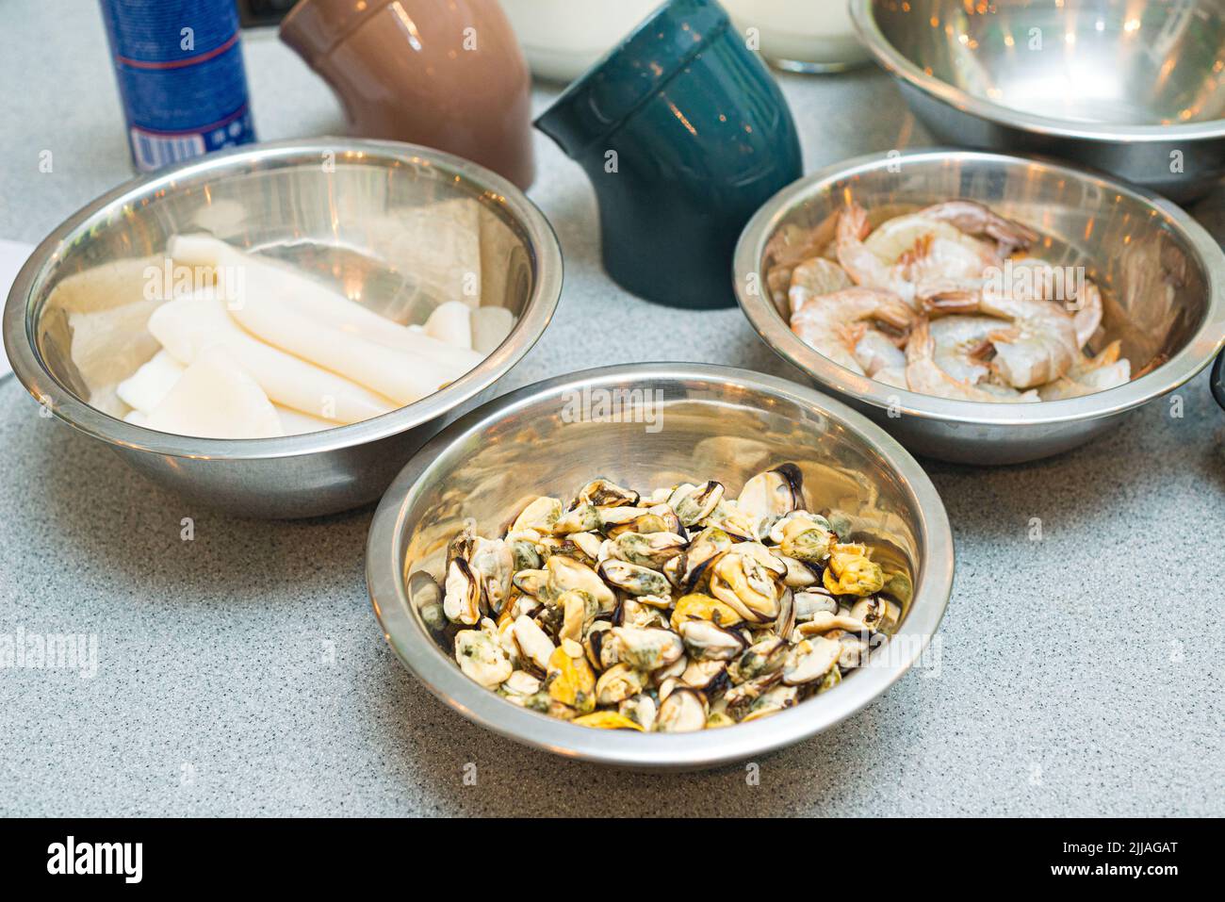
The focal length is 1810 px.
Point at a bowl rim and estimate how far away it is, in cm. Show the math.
Pixel: (616, 741)
Edges: (371, 593), (950, 583)
Span in the image = √((950 − 371)² + (593 − 583)²) = 579 px
Real span ≈ 20.3 cm
Distance from the camera = focal length × real span ÷ span in the image = 1810 × 20.3 ÷ 579 = 63.5 cm
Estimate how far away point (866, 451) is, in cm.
70.6
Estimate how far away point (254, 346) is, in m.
0.78
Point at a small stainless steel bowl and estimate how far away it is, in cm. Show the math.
Pixel: (650, 457)
Edges: (371, 535), (944, 516)
Span in the image = √((944 − 371)² + (535 − 516)²) = 573 px
Real span ≈ 22.8 cm
Distance from the camera = focal length × real span ÷ span in the image = 1810 × 22.8 ÷ 573 = 72.0 cm
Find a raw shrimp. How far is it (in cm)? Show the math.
Pixel: (1024, 336)
Edges: (929, 287), (1072, 364)
Span in the image = √((1072 − 929)² + (364 − 287)²) = 162 px
Real span ≈ 7.3 cm
Distance from the camera = focal length × real span ÷ span in the image = 1810 × 7.3 ÷ 162 = 81.6 cm
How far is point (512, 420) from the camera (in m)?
0.73
